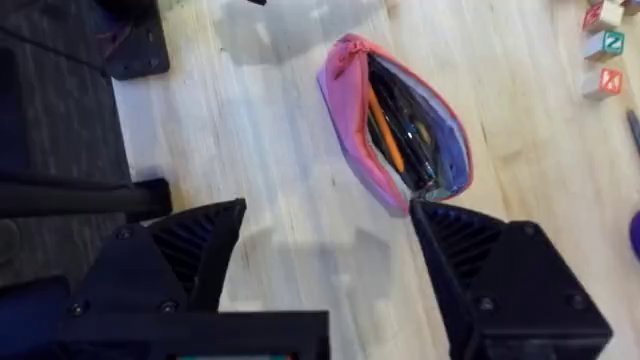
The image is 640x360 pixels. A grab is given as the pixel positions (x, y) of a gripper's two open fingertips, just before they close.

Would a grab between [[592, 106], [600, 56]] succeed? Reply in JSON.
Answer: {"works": false, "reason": "blocked"}

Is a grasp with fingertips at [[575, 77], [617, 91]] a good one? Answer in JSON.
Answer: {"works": true}

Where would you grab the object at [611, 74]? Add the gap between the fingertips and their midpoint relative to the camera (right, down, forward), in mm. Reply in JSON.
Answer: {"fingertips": [[574, 77], [616, 97]], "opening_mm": 66, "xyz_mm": [371, -120, 499]}

